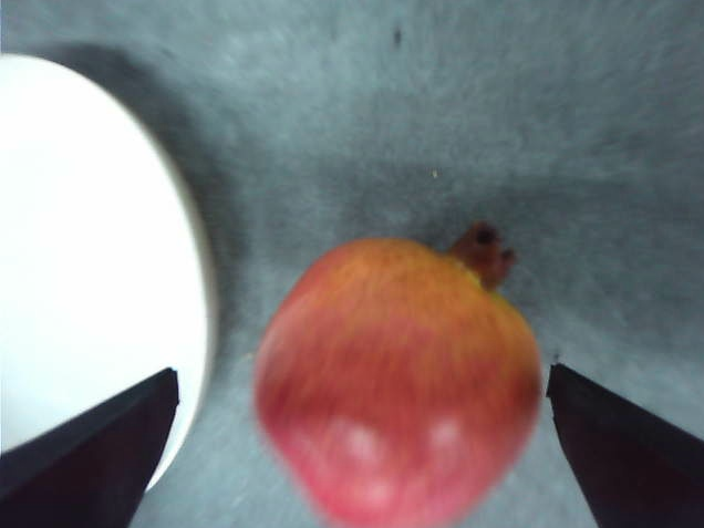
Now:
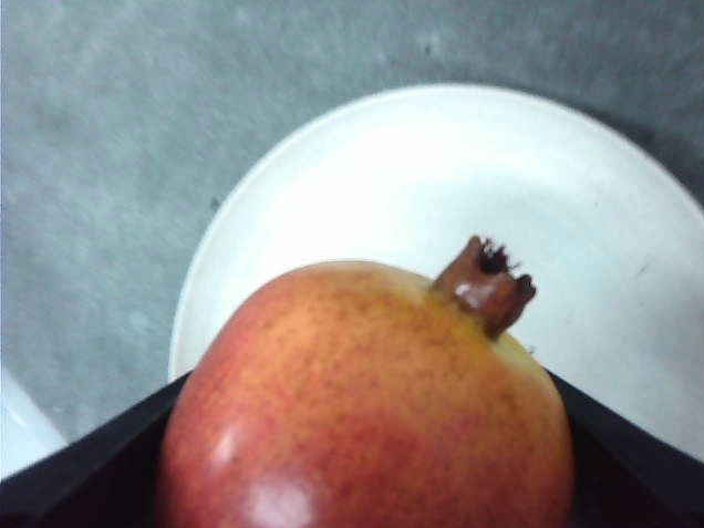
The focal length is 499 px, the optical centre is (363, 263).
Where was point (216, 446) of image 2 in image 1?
moved
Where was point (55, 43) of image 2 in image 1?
out of view
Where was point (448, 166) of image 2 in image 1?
[3, 133]
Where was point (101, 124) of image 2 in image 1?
out of view
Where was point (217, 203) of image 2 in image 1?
out of view
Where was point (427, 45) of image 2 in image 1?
out of view
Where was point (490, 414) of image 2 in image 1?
moved
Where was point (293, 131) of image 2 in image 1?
out of view
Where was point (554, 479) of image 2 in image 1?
on the gripper
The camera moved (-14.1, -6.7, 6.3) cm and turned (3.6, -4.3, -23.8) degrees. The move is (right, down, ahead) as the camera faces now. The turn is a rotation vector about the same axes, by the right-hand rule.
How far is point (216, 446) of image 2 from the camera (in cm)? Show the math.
Match in image 1: it moved, so can't triangulate
Depth ≈ 7.6 cm
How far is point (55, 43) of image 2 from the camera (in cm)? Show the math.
Match in image 1: out of view, so can't triangulate
Depth ≈ 31.5 cm
